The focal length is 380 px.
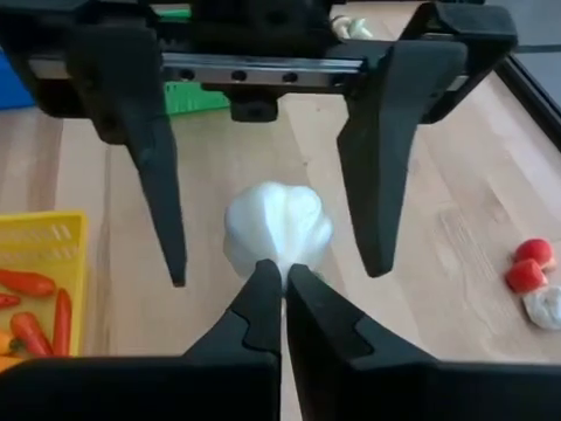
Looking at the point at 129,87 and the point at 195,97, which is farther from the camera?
the point at 195,97

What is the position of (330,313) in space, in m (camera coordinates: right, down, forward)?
(0.010, 0.020, 0.075)

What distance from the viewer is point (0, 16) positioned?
10.3cm

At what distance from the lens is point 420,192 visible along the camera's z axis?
387 millimetres

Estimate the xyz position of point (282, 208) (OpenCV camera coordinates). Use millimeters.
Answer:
(0, -1, 120)

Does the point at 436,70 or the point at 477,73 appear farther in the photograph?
the point at 477,73

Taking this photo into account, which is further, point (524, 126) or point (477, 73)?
point (524, 126)

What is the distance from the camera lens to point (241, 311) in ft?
0.240

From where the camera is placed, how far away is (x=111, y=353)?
0.849 feet

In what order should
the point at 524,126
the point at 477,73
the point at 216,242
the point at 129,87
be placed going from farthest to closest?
the point at 524,126
the point at 216,242
the point at 477,73
the point at 129,87

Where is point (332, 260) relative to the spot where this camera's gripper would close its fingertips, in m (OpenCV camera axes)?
(0.042, 0.024, 0.220)

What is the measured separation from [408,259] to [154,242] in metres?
0.221

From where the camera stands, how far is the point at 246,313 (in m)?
0.072

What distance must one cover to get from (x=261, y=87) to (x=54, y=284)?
22.1 centimetres

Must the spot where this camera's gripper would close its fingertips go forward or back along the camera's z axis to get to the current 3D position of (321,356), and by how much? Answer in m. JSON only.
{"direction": "back", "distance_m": 0.037}

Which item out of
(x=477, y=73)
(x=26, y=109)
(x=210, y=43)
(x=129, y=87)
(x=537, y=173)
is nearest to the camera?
(x=129, y=87)

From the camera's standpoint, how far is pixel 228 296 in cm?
29.7

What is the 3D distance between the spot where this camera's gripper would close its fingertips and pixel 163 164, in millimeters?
51

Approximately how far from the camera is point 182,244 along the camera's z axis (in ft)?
0.364

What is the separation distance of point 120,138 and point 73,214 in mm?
133

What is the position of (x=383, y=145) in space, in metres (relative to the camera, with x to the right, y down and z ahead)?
(0.034, -0.022, 0.130)

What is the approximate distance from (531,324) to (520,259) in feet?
0.185

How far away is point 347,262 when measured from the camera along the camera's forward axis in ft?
1.083

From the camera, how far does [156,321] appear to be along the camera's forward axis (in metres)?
0.276

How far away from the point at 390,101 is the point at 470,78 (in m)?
0.051

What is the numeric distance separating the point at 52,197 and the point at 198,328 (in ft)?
0.582

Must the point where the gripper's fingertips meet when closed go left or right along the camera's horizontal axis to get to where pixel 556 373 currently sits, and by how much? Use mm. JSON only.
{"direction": "right", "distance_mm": 24}
